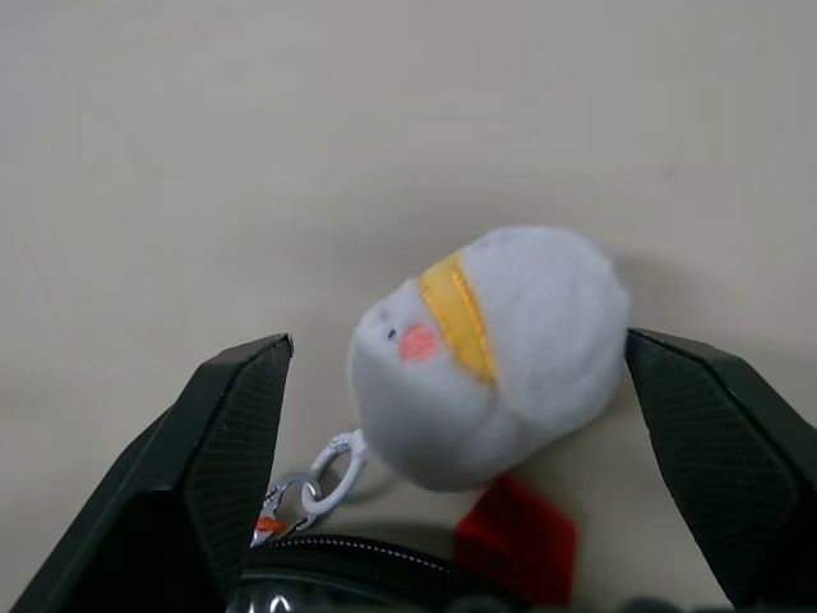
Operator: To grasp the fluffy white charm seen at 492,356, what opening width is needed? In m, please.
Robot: Around 0.041 m
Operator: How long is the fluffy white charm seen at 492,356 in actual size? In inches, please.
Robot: Around 2.4 in
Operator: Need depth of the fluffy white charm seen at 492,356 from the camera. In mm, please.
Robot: Around 94 mm
